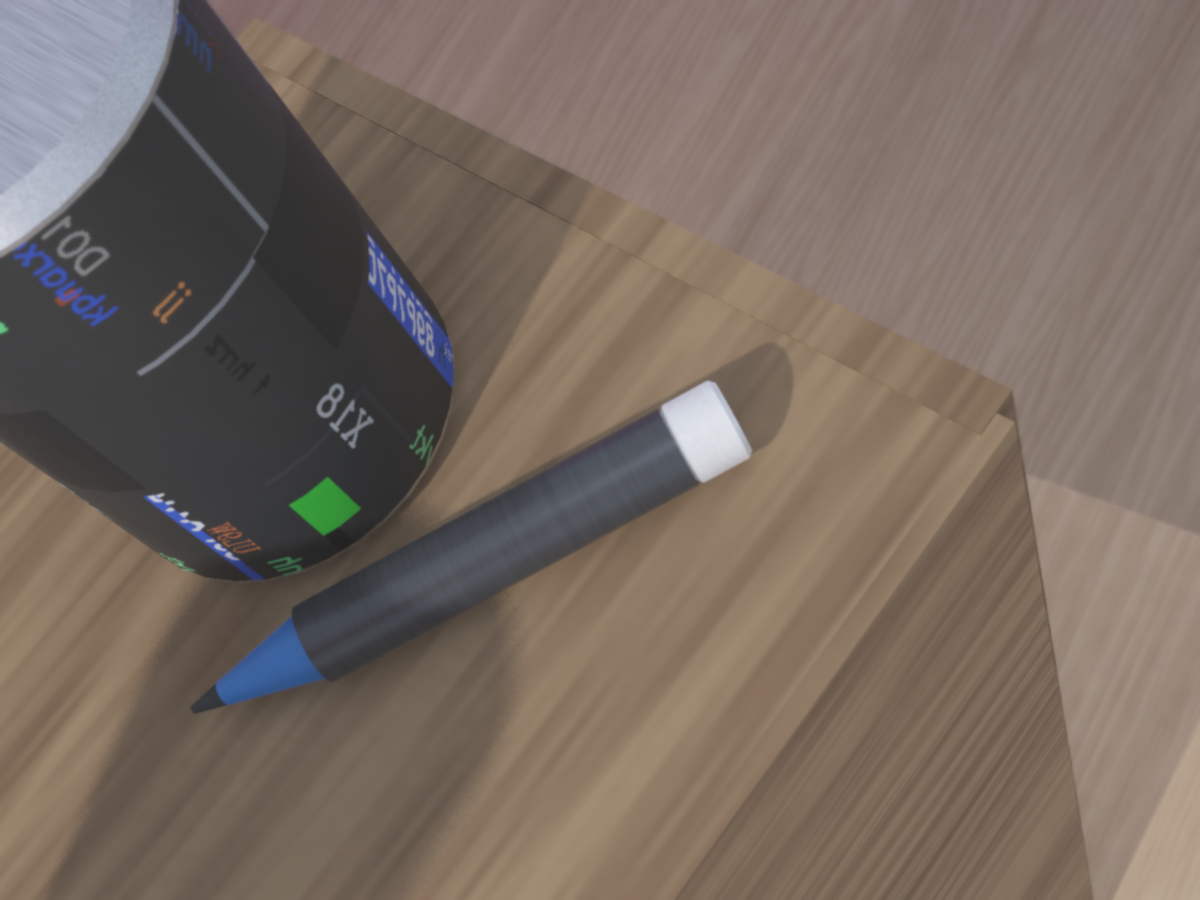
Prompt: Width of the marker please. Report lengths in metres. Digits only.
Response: 0.015

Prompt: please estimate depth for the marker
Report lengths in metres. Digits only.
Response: 0.266

